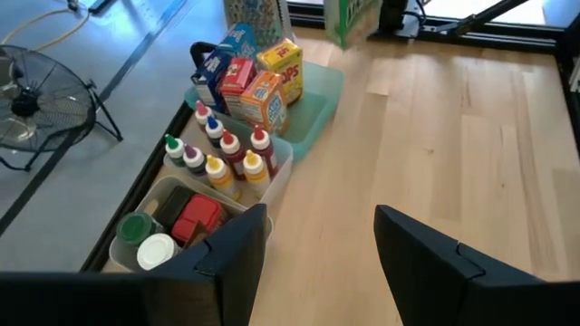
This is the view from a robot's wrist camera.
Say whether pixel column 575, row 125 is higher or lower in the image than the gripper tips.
In the image, pixel column 575, row 125 appears higher than the gripper tips.
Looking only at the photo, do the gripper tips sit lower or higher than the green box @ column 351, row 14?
In the photo, the gripper tips appear lower than the green box @ column 351, row 14.
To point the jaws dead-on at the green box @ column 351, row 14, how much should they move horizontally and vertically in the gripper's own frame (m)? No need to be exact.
Move the gripper 0.07 meters to the right and 0.11 meters up.
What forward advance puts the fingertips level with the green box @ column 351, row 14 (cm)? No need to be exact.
35 centimeters ahead.
